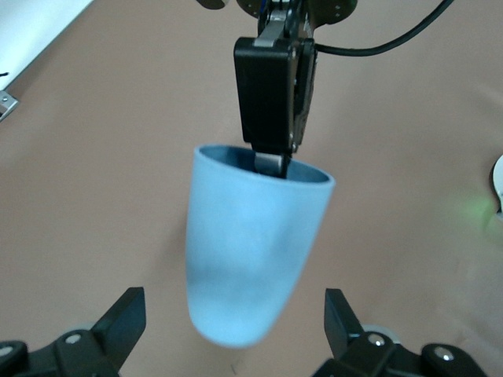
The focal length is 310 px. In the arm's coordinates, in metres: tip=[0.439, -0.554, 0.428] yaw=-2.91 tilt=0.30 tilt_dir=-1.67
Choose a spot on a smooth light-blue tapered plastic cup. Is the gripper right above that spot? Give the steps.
Smooth light-blue tapered plastic cup: pixel (254, 223)
Spot straight below the gripper: (230, 284)
Offset right in the image ≈ 0.020 m
Offset up in the image ≈ 0.054 m
Image right, in the arm's axes = (cos(yaw), sin(yaw)) = (cos(-2.91), sin(-2.91)) = (-0.973, -0.230)
Image up, in the arm's axes = (-sin(yaw), cos(yaw)) = (0.230, -0.973)
Move = offset right * image right + offset up * image up = 0.020 * (-0.973, -0.230) + 0.054 * (0.230, -0.973) = (-0.007, -0.057) m
Goal = tip + move = (0.439, -0.554) + (-0.007, -0.057) = (0.432, -0.611) m
Distance to move = sqrt((-0.007)^2 + (-0.057)^2) = 0.057 m
Lined up (within 0.02 m)? 0.057 >= 0.02, so no
